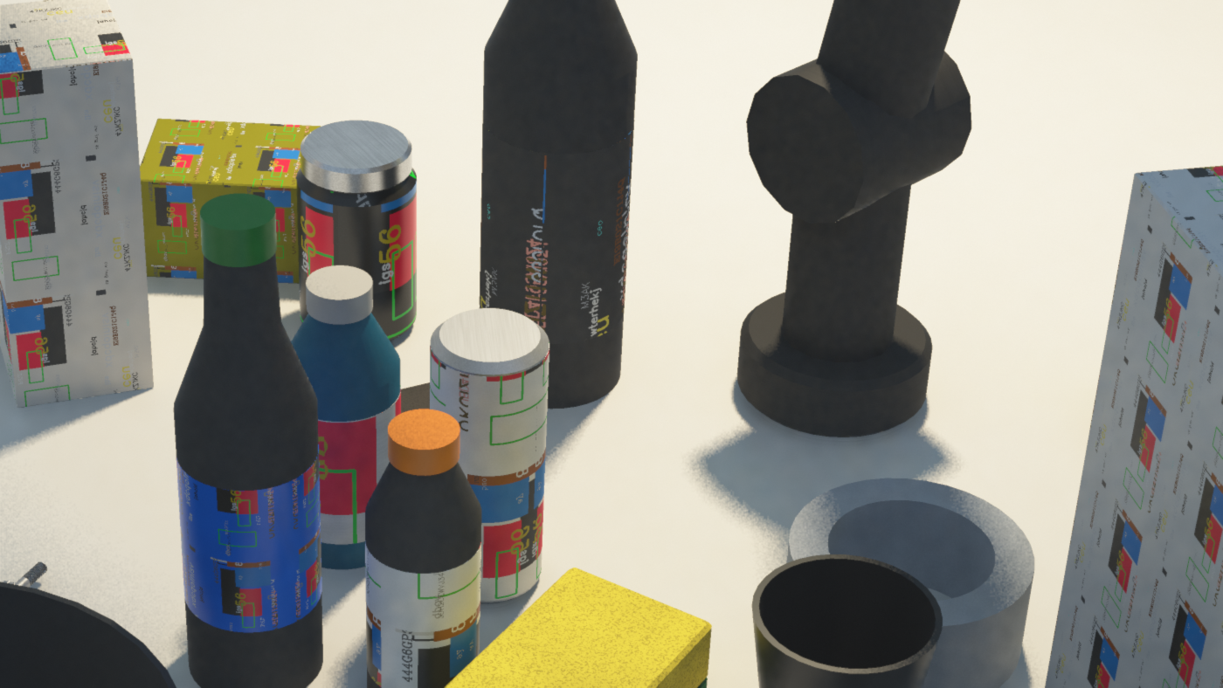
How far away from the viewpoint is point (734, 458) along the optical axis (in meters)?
1.289

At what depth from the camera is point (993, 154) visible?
1581mm

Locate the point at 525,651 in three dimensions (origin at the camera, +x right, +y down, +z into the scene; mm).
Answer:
(-37, 133, 1094)

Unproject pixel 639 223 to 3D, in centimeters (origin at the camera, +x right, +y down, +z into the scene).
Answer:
(1.7, -7.1, 148.9)

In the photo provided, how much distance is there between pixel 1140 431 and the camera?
37.14 inches

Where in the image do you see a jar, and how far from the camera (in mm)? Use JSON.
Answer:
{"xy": [361, 214], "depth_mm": 1310}

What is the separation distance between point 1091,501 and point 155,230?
1.999ft

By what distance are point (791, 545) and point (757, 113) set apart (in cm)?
23.0

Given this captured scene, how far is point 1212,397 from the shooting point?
88.3cm

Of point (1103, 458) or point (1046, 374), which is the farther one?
point (1046, 374)

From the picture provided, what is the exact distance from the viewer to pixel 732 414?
1323 mm

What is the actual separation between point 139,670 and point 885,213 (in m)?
0.436

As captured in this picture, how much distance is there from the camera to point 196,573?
3.561 ft

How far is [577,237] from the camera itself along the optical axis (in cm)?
126.7

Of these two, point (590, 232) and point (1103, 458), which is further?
point (590, 232)

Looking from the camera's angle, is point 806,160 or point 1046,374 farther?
point 1046,374

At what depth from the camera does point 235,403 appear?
3.399 ft

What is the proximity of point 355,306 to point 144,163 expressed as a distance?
307 millimetres
